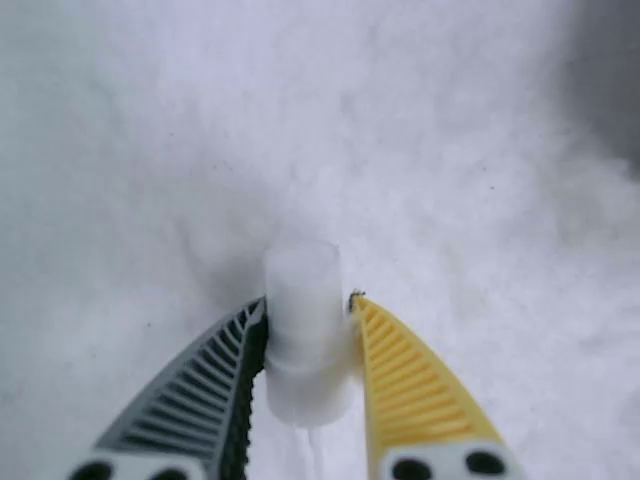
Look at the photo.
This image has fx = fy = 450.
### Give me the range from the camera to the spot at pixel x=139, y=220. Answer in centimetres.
15.4 centimetres.

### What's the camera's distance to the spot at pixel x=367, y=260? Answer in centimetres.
15.3 centimetres, roughly.

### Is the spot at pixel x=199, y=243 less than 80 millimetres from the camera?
No.

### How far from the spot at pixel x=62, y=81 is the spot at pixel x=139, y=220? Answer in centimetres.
Close to 5.2 centimetres.

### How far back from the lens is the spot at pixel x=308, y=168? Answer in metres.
I'd estimate 0.150 metres.

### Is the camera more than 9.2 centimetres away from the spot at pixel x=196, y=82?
Yes.

